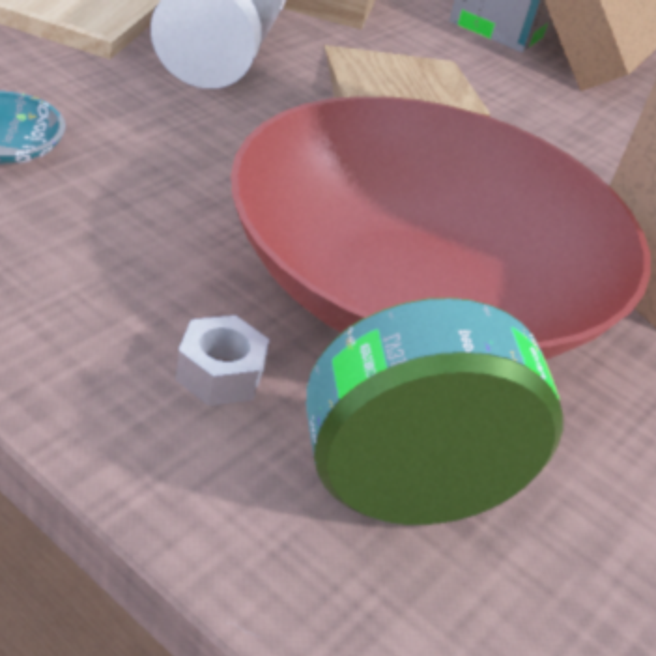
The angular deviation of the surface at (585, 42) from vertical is 0 deg.
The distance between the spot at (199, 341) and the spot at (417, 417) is 109 mm.
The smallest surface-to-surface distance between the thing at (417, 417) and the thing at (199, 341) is 35 mm.
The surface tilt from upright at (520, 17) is 0 deg.
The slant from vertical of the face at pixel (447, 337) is 81 deg.
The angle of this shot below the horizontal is 40 deg.
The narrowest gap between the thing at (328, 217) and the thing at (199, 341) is 19 mm.
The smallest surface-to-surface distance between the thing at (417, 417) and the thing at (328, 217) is 15 mm.
